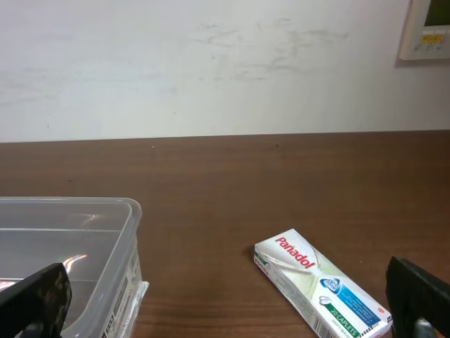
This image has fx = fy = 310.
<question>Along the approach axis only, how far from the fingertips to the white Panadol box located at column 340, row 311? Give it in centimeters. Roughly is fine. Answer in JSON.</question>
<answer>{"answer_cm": 10}</answer>
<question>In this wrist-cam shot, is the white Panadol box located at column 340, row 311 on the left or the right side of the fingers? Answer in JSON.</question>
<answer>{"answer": "right"}</answer>
